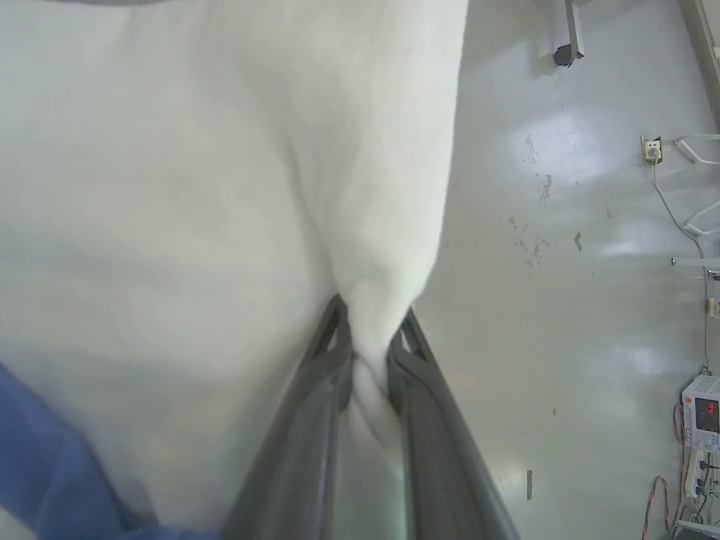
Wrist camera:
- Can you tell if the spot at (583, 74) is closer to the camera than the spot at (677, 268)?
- Yes.
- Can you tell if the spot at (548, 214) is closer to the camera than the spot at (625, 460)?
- Yes.
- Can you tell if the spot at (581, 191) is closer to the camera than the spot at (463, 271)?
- No.
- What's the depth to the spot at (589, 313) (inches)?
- 43.7 inches.
